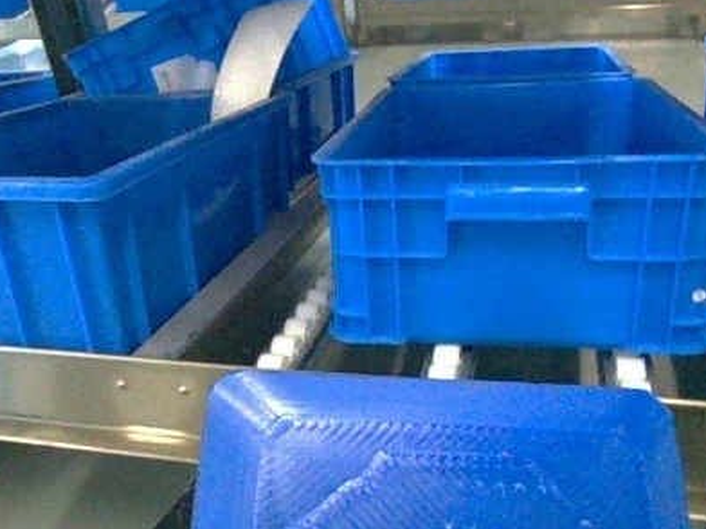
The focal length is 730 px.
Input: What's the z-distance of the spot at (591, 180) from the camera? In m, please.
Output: Roughly 0.539 m from the viewpoint.
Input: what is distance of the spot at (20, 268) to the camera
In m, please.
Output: 0.610 m from the camera.
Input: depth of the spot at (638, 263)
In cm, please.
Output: I'd estimate 56.0 cm.
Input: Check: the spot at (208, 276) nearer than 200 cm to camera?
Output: yes
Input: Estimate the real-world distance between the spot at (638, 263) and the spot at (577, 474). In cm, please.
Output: Roughly 53.5 cm.
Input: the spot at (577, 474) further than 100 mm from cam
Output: no
